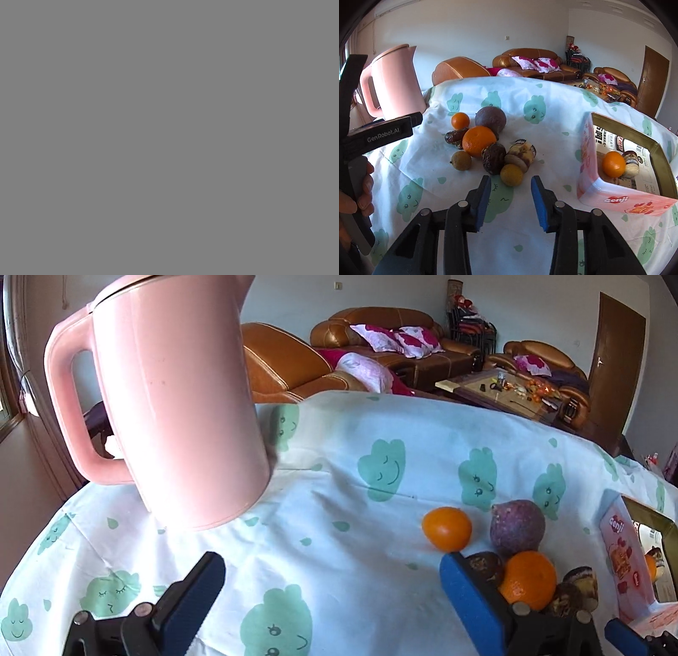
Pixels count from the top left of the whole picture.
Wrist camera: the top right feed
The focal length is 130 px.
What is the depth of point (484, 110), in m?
0.197
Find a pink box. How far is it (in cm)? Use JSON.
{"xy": [614, 195], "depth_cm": 9.7}
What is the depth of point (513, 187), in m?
0.148
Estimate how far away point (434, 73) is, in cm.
129.3
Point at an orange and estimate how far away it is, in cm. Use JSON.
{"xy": [614, 164], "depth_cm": 13.3}
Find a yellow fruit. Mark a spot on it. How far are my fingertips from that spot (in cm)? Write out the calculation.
Where the fingertips would meet: pixel (511, 181), depth: about 12.9 cm
Yellow fruit: pixel (512, 175), depth: about 14.0 cm
Forward = object depth - fingertip depth = 14.0 - 12.9 = 1.1 cm
Right of the fingertips: about 0.1 cm
Down from the fingertips: about -0.4 cm
Straight-line distance = sqrt(forward^2 + right^2 + down^2) = sqrt(1.1^2 + 0.1^2 + (-0.4)^2) = 1.2 cm
